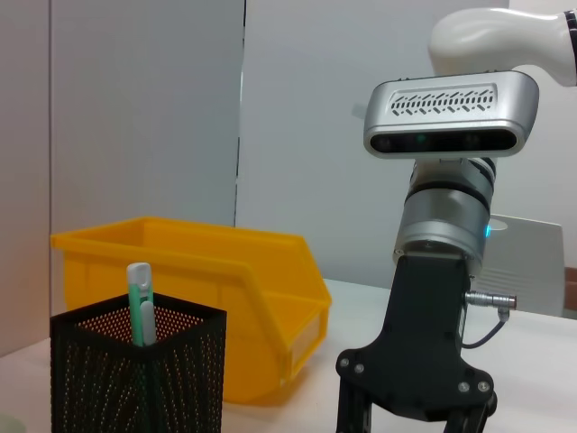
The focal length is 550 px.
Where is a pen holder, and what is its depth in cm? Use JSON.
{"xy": [136, 373], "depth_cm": 28.1}
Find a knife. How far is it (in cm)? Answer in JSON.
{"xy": [140, 302], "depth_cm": 35.0}
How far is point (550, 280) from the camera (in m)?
1.658
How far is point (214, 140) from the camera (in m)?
0.837
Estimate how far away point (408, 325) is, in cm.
31.2
